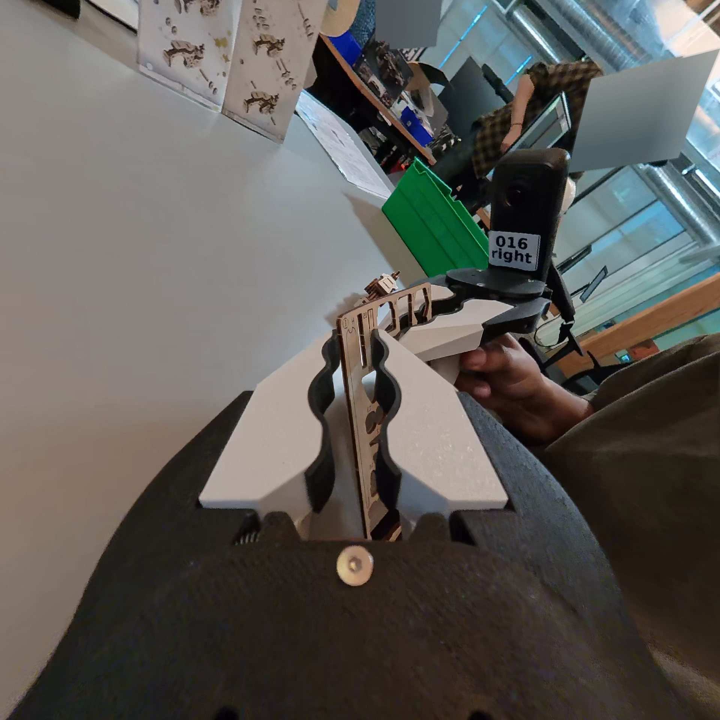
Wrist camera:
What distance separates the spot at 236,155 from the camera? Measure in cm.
It's about 31.6 cm away.
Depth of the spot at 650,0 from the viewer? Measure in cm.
The spot at 650,0 sits about 304.3 cm away.
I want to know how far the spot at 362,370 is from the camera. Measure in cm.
Close to 15.0 cm.
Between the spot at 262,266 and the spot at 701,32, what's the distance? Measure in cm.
I'd say 535.5 cm.
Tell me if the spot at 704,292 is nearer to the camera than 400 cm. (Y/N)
Y
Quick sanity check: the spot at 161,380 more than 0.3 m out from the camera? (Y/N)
N
